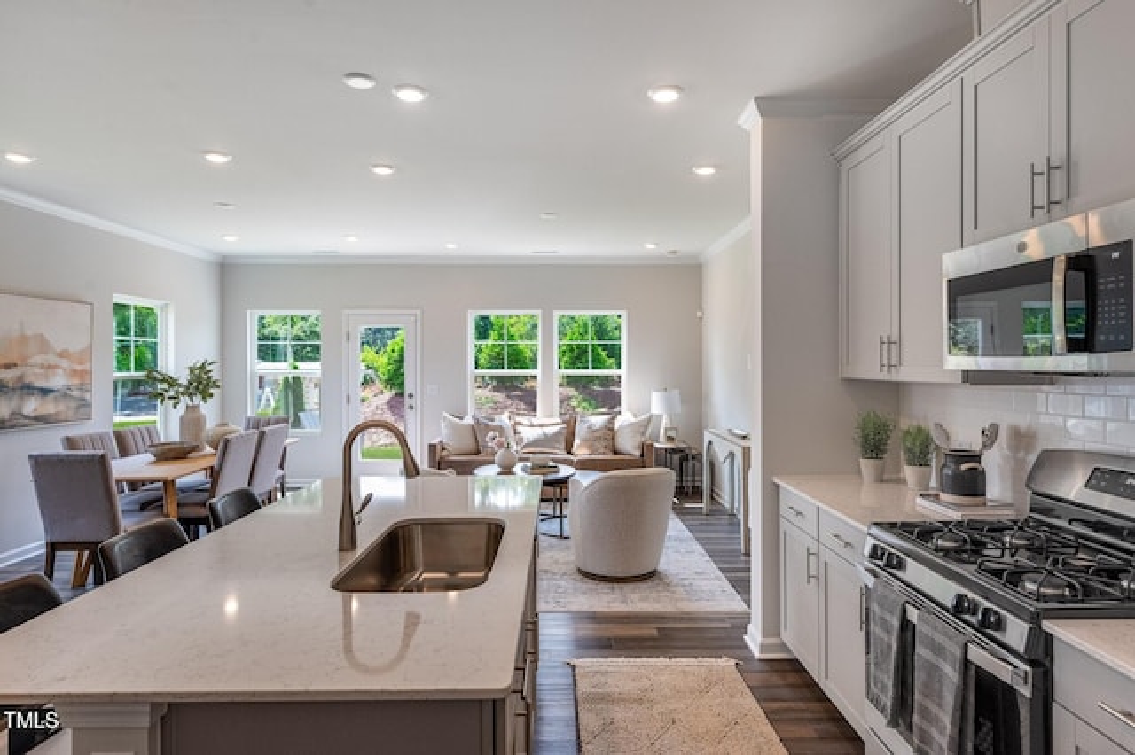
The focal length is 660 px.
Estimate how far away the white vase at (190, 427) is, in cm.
525.4
